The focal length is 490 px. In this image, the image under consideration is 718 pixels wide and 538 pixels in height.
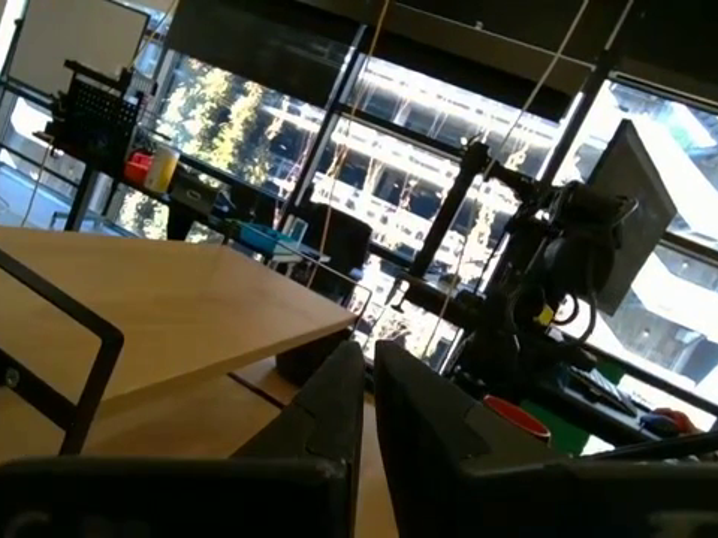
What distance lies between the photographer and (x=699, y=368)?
10.031 feet

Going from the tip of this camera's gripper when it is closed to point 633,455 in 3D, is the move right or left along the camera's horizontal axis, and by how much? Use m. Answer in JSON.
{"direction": "right", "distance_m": 0.376}

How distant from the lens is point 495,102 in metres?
3.093

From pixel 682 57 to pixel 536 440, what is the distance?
345.9 centimetres

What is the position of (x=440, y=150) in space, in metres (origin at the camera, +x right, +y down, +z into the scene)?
(0.515, -0.766, 3.179)

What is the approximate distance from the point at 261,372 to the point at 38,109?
3589 mm

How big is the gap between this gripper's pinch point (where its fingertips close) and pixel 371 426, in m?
0.585

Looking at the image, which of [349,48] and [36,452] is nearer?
[36,452]

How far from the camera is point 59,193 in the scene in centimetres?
320.3

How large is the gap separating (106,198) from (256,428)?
293.0 cm

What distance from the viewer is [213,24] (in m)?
3.383

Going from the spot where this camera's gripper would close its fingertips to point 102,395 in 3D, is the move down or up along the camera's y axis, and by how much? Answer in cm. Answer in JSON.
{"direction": "down", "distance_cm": 3.2}

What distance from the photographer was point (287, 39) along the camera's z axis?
10.837ft

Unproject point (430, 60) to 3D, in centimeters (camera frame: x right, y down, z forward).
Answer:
(44.5, -133.3, 314.4)

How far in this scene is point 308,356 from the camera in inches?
25.86

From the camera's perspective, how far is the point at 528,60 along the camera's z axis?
2997mm

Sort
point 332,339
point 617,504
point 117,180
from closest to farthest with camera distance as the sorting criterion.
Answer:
point 617,504 → point 332,339 → point 117,180

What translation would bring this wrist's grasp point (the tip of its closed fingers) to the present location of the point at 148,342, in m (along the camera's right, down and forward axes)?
(-0.117, 0.020, 0.147)

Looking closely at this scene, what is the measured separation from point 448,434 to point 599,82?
3343 mm

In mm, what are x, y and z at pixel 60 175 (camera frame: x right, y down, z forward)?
(-2005, -629, 3084)

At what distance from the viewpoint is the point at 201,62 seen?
11.193 ft

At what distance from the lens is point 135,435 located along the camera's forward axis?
408 mm

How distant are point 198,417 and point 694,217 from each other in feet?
10.927

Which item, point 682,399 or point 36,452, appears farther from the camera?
point 682,399

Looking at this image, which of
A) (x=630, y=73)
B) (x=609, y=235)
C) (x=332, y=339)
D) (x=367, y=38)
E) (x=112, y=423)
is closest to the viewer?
(x=112, y=423)

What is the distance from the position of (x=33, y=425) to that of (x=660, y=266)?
3.409 m

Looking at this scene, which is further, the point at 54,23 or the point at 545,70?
the point at 54,23
